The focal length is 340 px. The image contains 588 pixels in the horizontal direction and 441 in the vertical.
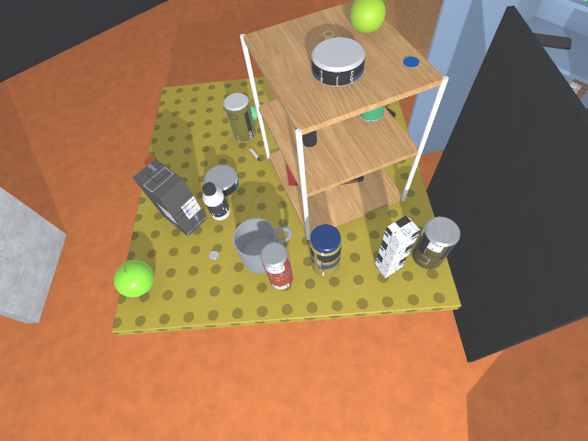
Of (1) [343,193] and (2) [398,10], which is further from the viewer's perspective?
(2) [398,10]

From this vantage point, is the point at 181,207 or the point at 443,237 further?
the point at 181,207

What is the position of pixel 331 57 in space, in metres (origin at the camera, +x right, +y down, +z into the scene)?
(0.058, -0.255, 0.536)

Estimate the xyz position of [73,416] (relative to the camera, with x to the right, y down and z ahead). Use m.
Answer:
(-0.944, 0.838, 1.465)

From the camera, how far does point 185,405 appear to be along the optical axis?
4.764 ft

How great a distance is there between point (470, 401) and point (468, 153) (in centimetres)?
98.4

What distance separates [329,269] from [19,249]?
5.352 feet

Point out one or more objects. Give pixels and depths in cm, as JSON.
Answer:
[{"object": "can", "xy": [240, 117], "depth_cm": 89.9}, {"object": "mug", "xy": [254, 241], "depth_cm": 81.3}, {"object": "box", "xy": [396, 245], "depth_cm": 61.5}]

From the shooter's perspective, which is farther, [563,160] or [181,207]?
[563,160]

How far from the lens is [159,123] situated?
1048 millimetres

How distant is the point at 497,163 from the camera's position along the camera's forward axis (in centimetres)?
109.6

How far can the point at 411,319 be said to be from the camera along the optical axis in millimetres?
1556

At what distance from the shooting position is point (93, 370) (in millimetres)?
1553

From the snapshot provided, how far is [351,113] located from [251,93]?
0.648 metres

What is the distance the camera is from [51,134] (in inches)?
93.06

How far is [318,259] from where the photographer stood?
2.229ft

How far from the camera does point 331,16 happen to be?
2.142 feet

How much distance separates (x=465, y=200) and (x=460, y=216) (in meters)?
0.080
